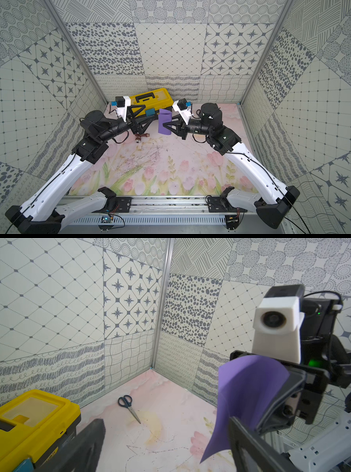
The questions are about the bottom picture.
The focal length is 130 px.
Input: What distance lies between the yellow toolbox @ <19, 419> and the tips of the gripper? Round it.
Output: Approx. 45 centimeters.
